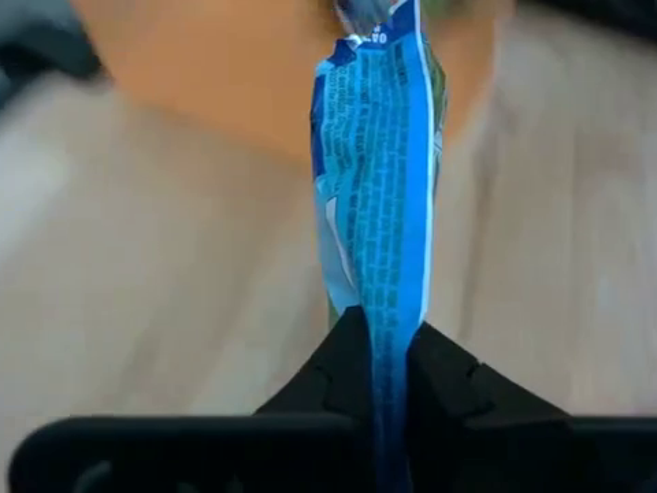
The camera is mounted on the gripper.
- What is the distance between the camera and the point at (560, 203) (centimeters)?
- 23.1 cm
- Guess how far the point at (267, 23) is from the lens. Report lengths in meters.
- 0.268 m
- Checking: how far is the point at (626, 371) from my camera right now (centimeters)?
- 18.5 cm
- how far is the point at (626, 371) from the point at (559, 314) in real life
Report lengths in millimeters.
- 35 mm
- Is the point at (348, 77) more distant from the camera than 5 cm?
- yes
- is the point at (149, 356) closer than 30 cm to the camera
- yes
